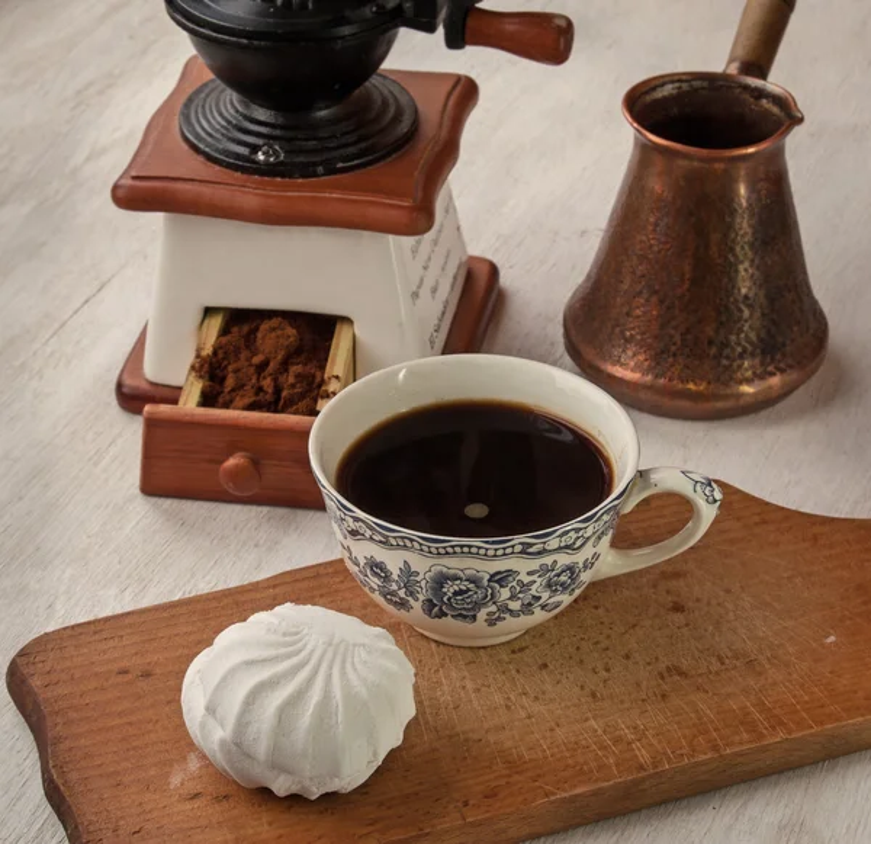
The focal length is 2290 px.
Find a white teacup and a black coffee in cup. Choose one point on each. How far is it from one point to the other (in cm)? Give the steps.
White teacup: at (504, 564), depth ≈ 62.8 cm
Black coffee in cup: at (475, 471), depth ≈ 67.3 cm
Gap in the image plane ≈ 2.6 cm
Depth gap = 67.3 − 62.8 = 4.5 cm
Distance = √(gap in the image plane² + depth gap²) = √(2.6² + 4.5²) = 5.2 cm
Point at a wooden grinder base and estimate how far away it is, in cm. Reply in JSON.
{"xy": [455, 342], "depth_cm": 82.8}
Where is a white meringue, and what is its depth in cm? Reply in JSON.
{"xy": [298, 700], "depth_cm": 61.4}
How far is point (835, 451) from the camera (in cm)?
78.6
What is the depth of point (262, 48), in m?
0.72
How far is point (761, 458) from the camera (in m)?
0.78
